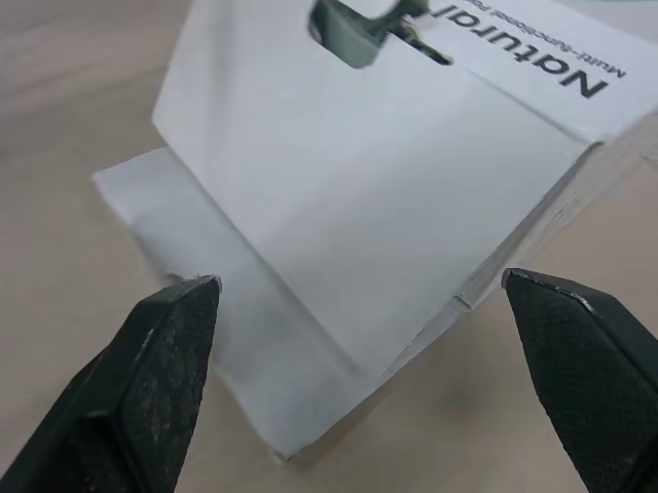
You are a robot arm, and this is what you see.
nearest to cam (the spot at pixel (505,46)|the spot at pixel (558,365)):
the spot at pixel (558,365)
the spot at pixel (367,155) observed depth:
11.8 cm
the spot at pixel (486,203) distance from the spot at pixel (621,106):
3.9 cm
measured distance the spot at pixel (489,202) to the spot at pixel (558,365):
4.3 cm
